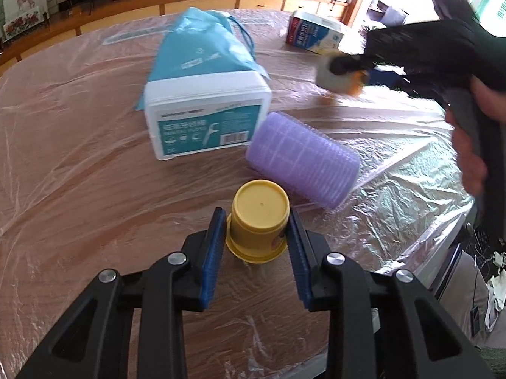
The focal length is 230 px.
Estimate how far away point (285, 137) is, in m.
0.140
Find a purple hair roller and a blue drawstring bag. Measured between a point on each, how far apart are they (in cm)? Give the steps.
Purple hair roller: pixel (287, 151), depth ≈ 13.9 cm
Blue drawstring bag: pixel (201, 42), depth ≈ 17.0 cm
Gap across the image ≈ 11.2 cm
Depth gap = 17.0 - 13.9 = 3.1 cm
Straight-line distance = sqrt(gap across the image^2 + depth gap^2) = sqrt(11.2^2 + 3.1^2) = 11.6 cm
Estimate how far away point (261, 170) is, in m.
0.153
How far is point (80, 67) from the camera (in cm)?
20.5
